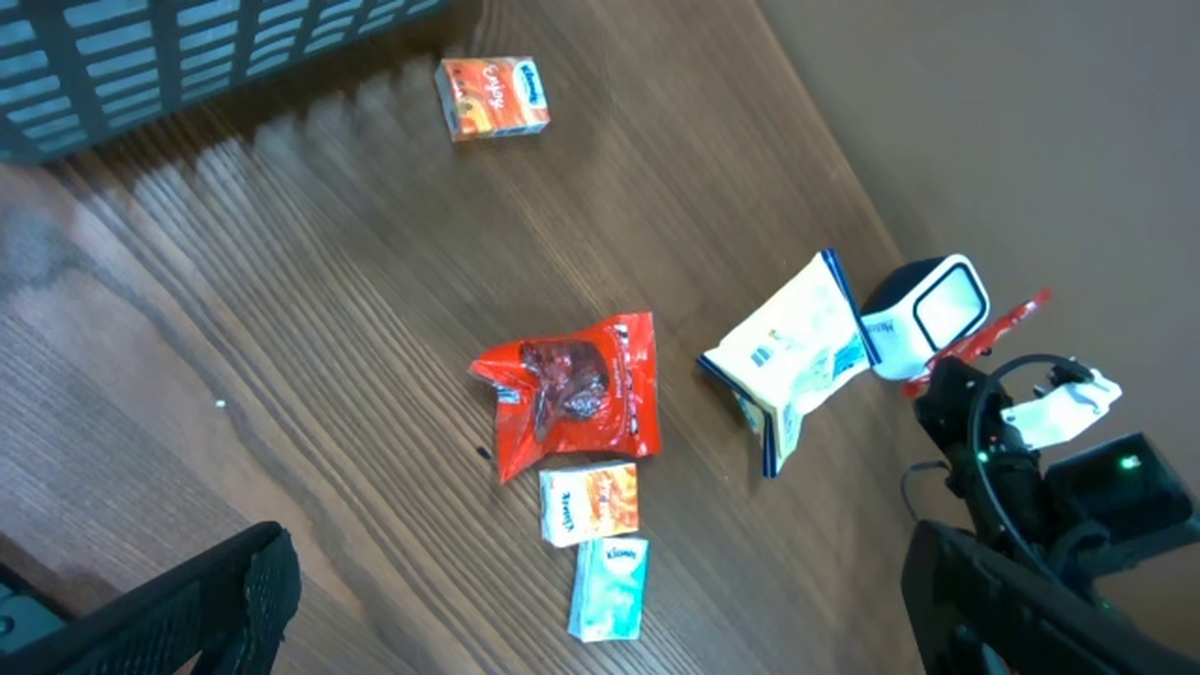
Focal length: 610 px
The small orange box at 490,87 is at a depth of 436 mm.
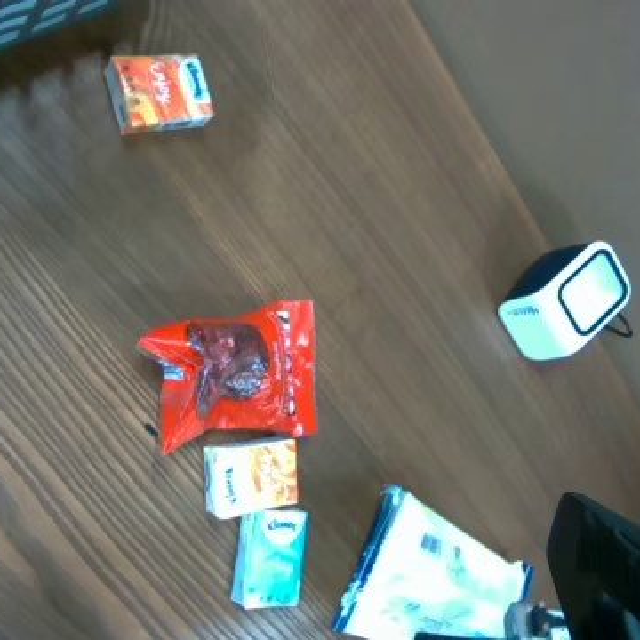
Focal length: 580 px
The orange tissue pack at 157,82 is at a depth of 436 mm.
